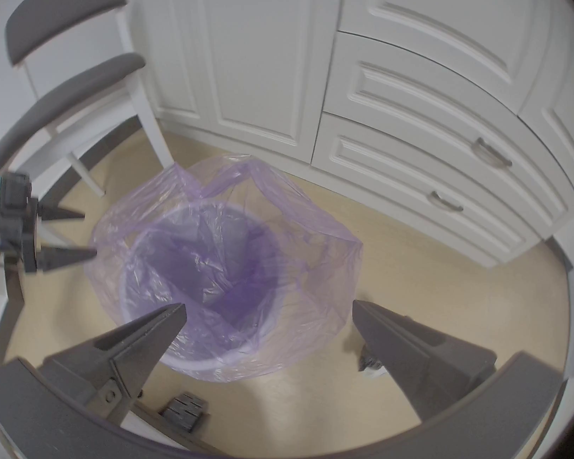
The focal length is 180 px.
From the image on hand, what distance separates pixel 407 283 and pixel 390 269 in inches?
2.69

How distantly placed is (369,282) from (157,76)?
1.008 meters

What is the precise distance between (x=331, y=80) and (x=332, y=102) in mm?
52

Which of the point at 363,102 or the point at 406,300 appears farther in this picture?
the point at 406,300

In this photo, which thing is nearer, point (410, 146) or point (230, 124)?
point (410, 146)

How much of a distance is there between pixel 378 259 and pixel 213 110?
0.705m

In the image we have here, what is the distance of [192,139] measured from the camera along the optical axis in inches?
27.52

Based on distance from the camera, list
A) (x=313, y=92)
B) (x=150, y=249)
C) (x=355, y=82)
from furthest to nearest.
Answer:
(x=313, y=92) > (x=355, y=82) > (x=150, y=249)

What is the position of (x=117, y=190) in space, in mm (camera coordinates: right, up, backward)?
(-671, 143, -534)

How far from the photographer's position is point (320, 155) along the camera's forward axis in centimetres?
50.0

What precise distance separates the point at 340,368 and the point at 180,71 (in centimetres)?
95.9

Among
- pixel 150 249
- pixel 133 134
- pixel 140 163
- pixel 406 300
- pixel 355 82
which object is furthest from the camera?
pixel 133 134

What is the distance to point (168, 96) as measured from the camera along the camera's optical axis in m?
0.517

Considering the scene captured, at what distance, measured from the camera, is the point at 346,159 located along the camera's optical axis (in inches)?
18.71

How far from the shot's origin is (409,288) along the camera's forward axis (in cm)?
46.3

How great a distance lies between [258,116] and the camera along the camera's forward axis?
473mm

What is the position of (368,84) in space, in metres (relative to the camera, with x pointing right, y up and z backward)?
(0.174, 0.286, -0.292)

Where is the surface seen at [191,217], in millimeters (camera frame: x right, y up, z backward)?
(-147, 17, -260)

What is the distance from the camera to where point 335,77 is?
307 mm

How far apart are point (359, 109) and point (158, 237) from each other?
466 mm

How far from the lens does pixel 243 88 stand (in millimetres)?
409

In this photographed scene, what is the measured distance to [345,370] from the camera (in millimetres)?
357

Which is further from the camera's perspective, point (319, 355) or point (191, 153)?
point (191, 153)
